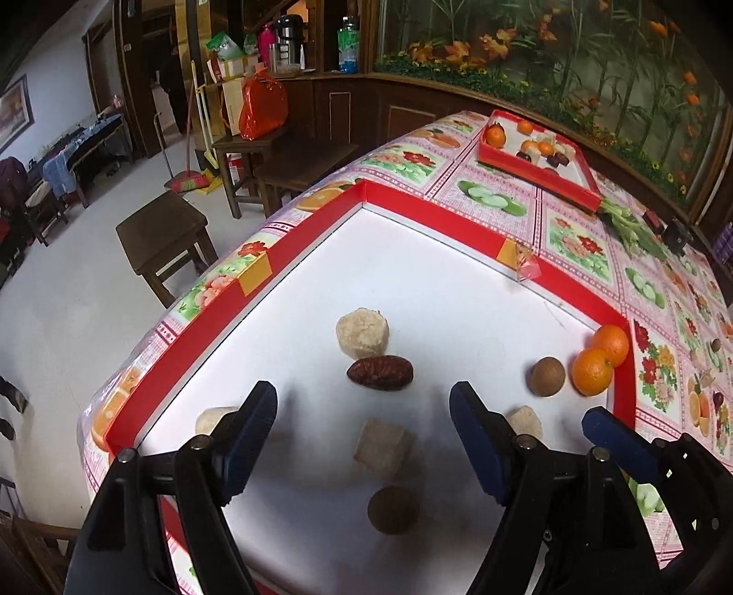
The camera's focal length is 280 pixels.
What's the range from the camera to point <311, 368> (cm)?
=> About 14.1 centimeters from the camera.
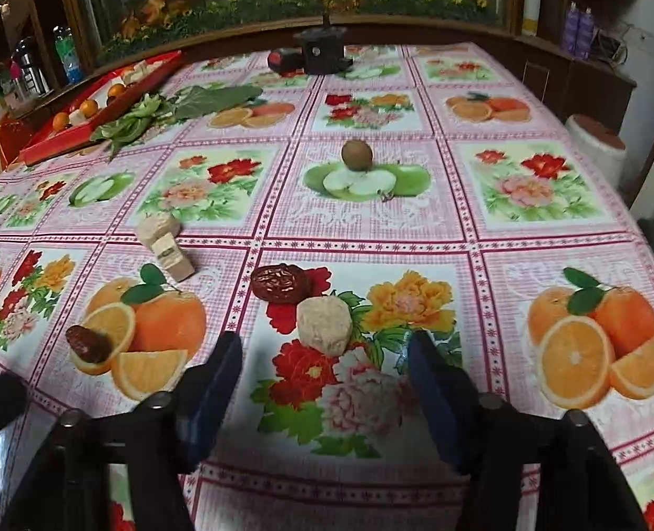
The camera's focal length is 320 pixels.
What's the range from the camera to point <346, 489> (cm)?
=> About 9.2 centimeters from the camera.
